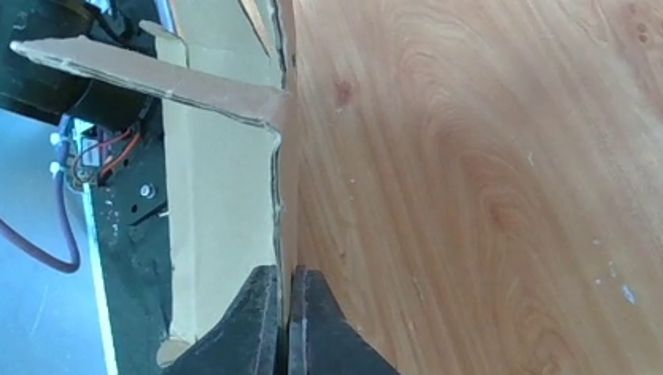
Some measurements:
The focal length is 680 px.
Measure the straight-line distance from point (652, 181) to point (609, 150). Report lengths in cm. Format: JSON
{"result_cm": 2.4}

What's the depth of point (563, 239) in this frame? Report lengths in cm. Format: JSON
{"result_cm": 33.0}

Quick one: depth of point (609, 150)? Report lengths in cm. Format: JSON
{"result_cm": 32.7}

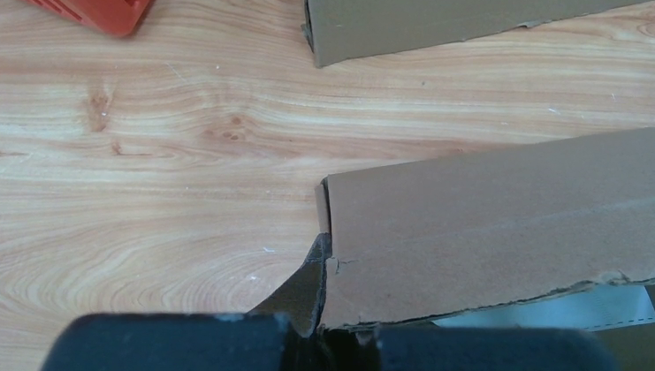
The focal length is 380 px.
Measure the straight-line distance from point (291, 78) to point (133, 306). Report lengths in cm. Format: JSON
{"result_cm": 17.0}

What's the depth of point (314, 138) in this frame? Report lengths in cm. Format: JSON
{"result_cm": 24.3}

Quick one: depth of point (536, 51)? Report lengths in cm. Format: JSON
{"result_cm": 25.0}

